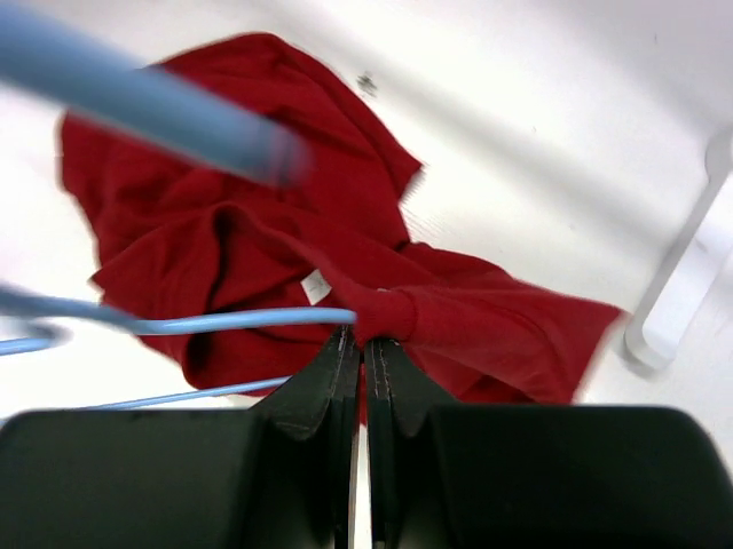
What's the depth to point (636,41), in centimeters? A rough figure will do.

37 cm

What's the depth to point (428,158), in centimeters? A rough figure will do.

37 cm

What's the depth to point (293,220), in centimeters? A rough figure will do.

33 cm

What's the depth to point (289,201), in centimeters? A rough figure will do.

35 cm

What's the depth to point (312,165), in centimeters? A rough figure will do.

35 cm

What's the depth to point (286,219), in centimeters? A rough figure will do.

33 cm

